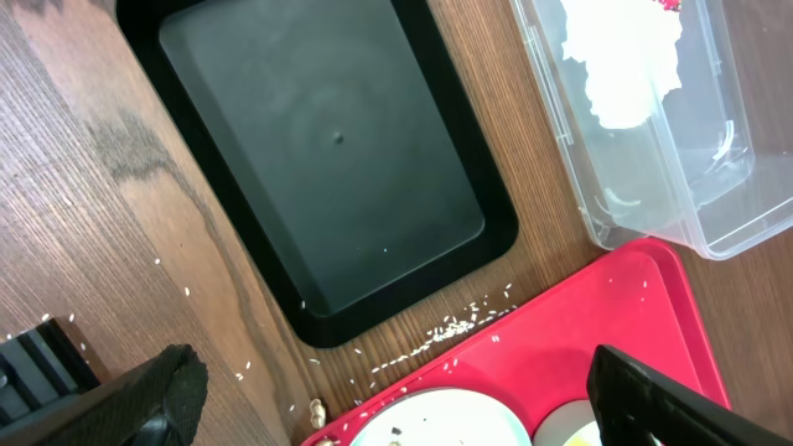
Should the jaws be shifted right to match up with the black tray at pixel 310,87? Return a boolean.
false

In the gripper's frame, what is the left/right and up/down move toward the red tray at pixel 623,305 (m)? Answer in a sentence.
To center the red tray at pixel 623,305 on the tool axis, the gripper moves 0.220 m right and 0.169 m down.

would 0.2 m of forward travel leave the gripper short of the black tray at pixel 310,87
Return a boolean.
true

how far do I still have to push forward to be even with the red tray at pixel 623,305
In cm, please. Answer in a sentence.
Depth-wise, along the approach, the red tray at pixel 623,305 lies in front of the fingers by 24.3 cm.

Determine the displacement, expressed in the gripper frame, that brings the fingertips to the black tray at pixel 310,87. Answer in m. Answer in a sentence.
Using the gripper's own axes, the move from the fingertips to the black tray at pixel 310,87 is 0.066 m left, 0.032 m up and 0.247 m forward.

